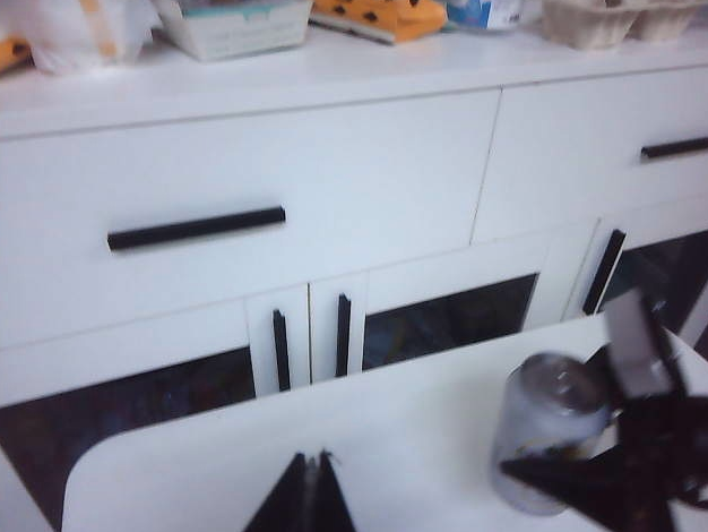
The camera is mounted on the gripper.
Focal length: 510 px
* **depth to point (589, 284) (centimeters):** 76.2
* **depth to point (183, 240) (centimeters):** 46.7
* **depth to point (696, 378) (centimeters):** 61.2
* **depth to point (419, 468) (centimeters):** 50.9
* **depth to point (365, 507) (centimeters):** 47.6
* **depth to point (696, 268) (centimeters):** 88.3
